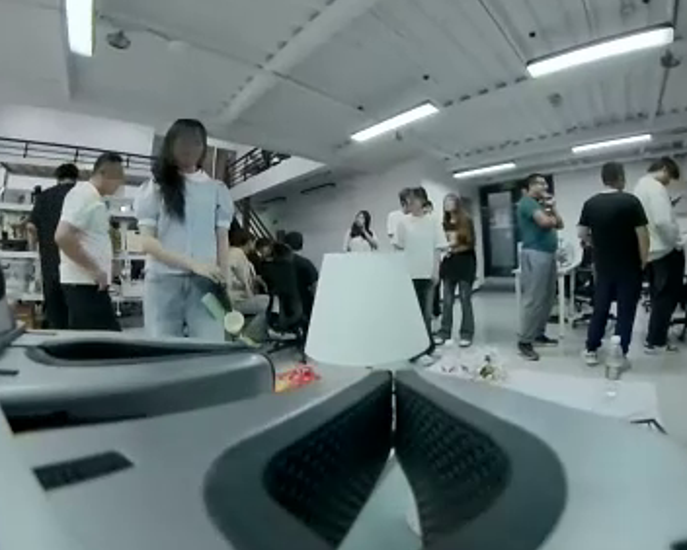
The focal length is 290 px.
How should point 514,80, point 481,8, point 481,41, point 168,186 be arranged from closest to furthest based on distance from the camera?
point 168,186
point 481,8
point 481,41
point 514,80

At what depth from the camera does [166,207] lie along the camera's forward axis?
49.95 inches

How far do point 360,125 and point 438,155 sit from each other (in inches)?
82.86

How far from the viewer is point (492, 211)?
19.236 feet

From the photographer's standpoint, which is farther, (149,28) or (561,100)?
(561,100)

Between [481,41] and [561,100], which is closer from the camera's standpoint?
[481,41]

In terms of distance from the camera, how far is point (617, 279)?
181.6 centimetres

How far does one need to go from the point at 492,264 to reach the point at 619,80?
4.469m

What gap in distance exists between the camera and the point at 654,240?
1.631 meters

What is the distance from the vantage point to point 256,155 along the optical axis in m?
6.298

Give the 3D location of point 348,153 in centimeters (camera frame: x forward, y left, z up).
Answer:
(509.6, -5.4, 222.6)

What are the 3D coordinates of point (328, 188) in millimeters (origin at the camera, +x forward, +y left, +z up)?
(6057, 335, 1823)

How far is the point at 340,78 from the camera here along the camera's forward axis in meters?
2.816

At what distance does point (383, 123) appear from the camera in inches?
121.90

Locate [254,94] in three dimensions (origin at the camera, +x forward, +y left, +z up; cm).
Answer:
(285.9, 104.4, 195.0)

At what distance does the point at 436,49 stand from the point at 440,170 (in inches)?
136.03

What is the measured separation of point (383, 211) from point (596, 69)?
4.265 meters

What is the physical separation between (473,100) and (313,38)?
2.242m

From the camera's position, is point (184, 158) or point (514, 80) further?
point (514, 80)

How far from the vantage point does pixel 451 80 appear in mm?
2755

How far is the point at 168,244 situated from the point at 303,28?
211.1 centimetres

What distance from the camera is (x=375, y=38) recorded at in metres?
2.124

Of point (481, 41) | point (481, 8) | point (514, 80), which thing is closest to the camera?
point (481, 8)
